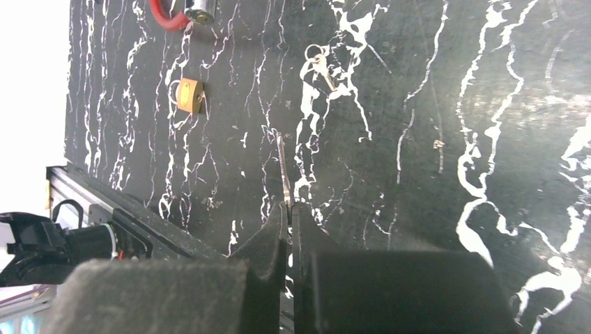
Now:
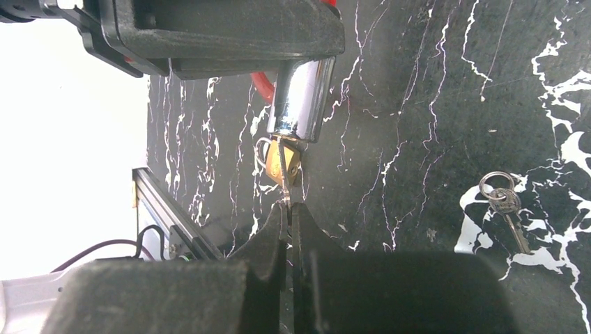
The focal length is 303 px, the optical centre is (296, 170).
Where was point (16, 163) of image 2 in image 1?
out of view
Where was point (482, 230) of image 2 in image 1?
[313, 87]
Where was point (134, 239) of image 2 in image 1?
hidden
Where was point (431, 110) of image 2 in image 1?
[280, 23]
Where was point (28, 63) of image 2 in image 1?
out of view
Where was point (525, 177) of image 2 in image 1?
[328, 46]
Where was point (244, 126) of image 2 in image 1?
[160, 80]
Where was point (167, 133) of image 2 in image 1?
[88, 115]
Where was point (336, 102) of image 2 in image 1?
[225, 38]
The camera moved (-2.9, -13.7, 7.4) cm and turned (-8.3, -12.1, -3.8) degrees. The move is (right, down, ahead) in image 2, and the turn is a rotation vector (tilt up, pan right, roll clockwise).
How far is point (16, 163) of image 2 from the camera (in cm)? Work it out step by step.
Same point in image 1: out of view, so can't triangulate
Depth by eye ≈ 52.7 cm
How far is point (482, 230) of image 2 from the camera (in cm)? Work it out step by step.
Same point in image 1: (313, 87)
Lens distortion: small
With the camera's turn undone = (313, 87) rotated by (8.3, 12.1, 3.8) degrees = (389, 37)
Disparity in y = 37 - 230 = -193 px
Pixels from centre = 37 - 170 = -133 px
Depth = (focal length · move down - pixels from centre · move ahead) / disparity = (303 · (-13.7) - (-133) · 7.4) / (-193) = (-4151.1 - (-984.2)) / (-193) = -3166.9 / (-193) = 16.4 cm
